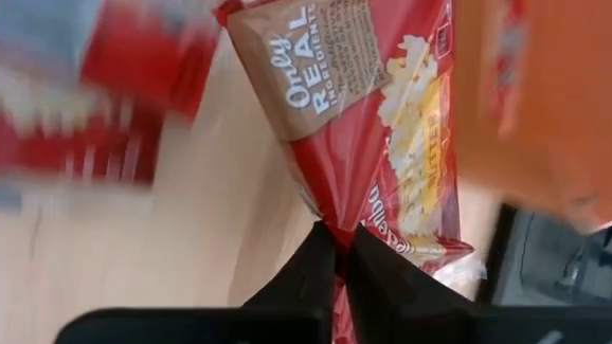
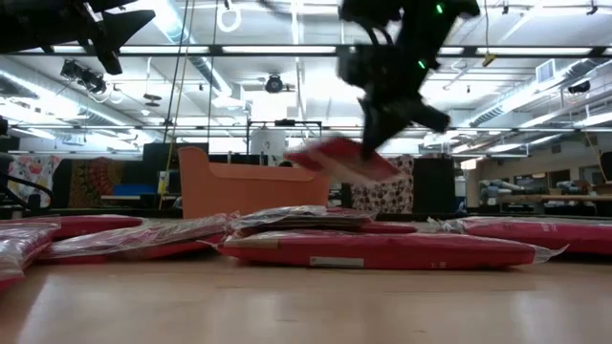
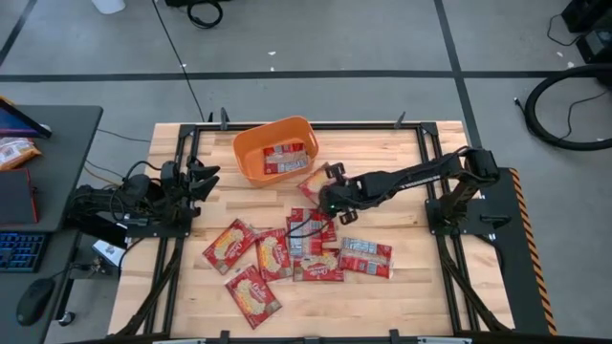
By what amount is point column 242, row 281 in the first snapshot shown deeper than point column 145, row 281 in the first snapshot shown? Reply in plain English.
Point column 242, row 281 in the first snapshot shown is farther by 3.2 cm.
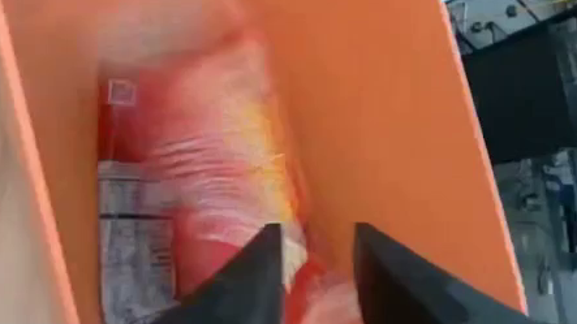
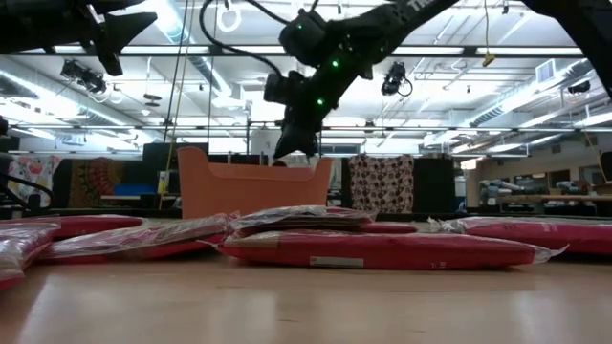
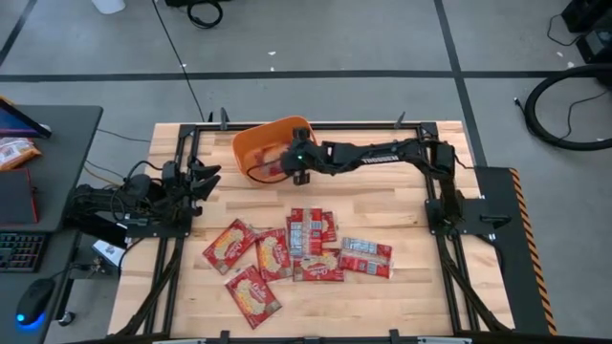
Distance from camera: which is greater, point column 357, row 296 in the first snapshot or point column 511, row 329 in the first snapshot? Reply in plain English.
My answer is point column 357, row 296 in the first snapshot.
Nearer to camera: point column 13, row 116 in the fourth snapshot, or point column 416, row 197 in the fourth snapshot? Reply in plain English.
Pretty sure it's point column 13, row 116 in the fourth snapshot.
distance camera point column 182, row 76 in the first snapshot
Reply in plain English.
It's roughly 16.6 cm from the lens.
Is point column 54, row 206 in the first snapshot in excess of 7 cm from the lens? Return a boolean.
true
